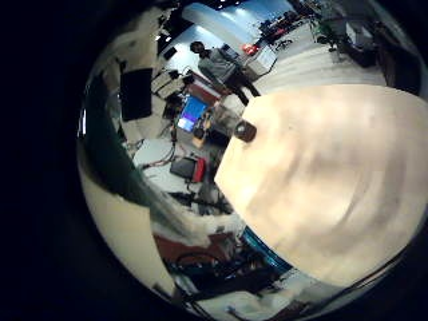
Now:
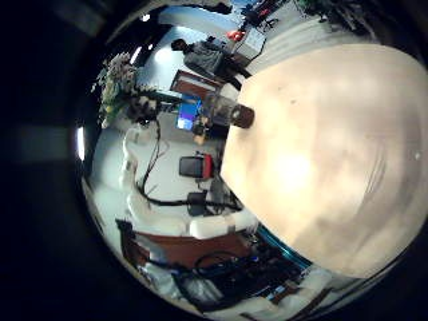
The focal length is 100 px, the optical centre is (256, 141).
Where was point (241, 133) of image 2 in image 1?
[242, 145]
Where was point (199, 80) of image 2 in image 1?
[207, 85]
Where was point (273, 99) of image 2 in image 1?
[275, 122]
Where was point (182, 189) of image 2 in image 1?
[171, 187]
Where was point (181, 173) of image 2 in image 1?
[171, 171]
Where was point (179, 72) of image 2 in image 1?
[190, 73]
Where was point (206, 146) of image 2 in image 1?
[202, 150]
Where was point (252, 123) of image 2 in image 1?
[252, 139]
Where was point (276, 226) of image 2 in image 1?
[262, 233]
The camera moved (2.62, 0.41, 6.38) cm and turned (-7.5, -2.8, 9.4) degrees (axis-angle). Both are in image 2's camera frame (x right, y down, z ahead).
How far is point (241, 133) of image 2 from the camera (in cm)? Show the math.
In image 1: (242, 145)
Lens distortion: small
Without the rotation = (242, 145) rotated by (7.5, 2.8, -9.4) degrees = (247, 134)
Shift in x = 247 - 241 = 6 px, too small to triangulate
Depth: about 57.8 cm
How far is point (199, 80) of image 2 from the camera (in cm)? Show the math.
In image 1: (207, 85)
Lens distortion: too large to triangulate
Depth: about 310.1 cm
